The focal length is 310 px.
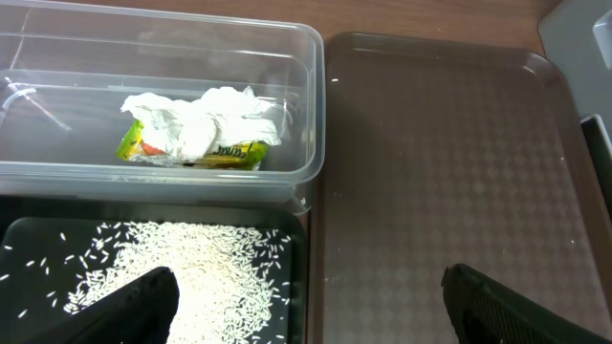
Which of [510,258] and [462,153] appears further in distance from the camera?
[462,153]

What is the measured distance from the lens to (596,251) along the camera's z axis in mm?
308

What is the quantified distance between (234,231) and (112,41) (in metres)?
0.196

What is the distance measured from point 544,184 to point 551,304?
0.122m

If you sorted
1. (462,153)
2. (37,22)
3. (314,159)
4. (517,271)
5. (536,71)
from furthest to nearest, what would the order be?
(536,71)
(462,153)
(517,271)
(37,22)
(314,159)

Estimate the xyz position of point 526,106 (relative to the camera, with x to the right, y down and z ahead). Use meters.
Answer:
(0.259, -0.078, 0.366)

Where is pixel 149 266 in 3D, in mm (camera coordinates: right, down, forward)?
(-136, 80, 264)

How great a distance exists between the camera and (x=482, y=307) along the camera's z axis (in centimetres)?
7.6

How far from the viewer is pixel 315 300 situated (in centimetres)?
26.5

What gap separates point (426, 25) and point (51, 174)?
423 millimetres

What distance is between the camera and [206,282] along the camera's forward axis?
265mm

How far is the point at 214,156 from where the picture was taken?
0.271 metres

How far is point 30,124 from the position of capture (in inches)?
11.77

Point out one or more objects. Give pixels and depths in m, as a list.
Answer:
- tub (57, 182): 0.222 m
- black tray (28, 234): 0.265 m
- white napkin (211, 120): 0.266 m

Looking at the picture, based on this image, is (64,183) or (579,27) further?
(579,27)

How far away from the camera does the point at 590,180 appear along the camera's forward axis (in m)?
0.329

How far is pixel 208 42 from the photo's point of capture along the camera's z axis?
10.39 inches

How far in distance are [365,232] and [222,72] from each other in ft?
0.685
